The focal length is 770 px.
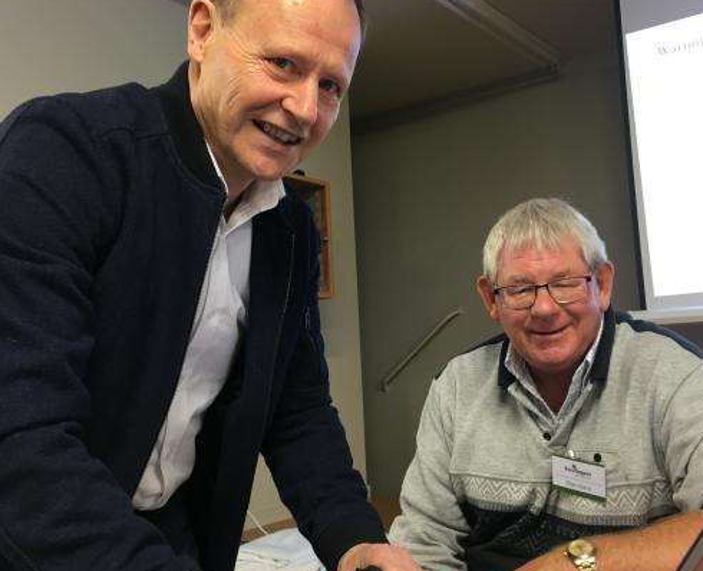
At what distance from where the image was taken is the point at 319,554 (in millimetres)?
1042

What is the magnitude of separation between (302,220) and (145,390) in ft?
1.27

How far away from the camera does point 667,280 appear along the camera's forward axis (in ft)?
10.1

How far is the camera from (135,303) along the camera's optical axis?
86 centimetres

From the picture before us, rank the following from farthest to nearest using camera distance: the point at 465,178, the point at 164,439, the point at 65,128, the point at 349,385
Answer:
1. the point at 465,178
2. the point at 349,385
3. the point at 164,439
4. the point at 65,128

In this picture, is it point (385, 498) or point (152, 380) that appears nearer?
point (152, 380)

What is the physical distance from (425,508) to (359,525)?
0.48 metres

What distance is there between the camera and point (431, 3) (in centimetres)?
352

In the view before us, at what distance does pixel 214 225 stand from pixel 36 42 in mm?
2281

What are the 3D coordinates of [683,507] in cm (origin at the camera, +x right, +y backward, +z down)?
(55, -124, 37)

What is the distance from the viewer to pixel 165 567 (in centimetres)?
66

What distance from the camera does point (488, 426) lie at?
148 centimetres

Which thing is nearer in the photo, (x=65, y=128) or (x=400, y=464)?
(x=65, y=128)

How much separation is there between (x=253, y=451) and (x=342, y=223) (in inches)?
118

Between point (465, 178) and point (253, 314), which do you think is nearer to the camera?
point (253, 314)

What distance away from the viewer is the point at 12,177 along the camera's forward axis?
0.74m

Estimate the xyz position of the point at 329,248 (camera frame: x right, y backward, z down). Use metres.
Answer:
(-0.11, -3.83, -0.18)

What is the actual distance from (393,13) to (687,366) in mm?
2692

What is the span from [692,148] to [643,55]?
18.1 inches

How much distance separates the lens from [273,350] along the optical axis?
1.04 m

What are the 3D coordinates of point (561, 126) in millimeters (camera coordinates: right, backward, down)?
(1176, -4239, -887)

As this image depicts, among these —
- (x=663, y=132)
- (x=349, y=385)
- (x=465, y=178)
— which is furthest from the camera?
(x=465, y=178)

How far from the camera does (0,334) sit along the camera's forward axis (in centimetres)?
67
